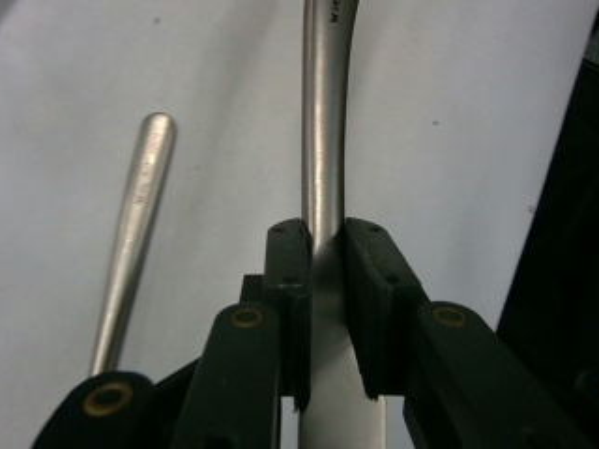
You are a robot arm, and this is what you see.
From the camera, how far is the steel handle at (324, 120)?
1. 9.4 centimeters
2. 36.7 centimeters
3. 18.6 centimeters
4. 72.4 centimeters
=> 1. 9.4 centimeters
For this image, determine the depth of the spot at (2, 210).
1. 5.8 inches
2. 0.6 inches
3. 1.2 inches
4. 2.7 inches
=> 1. 5.8 inches
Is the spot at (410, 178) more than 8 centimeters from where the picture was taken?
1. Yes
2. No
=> 1. Yes
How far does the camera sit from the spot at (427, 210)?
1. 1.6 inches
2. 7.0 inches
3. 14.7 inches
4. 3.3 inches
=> 2. 7.0 inches
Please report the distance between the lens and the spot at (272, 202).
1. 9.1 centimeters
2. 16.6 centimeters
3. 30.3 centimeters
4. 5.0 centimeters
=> 2. 16.6 centimeters
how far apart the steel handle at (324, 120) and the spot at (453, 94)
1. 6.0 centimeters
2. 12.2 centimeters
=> 2. 12.2 centimeters
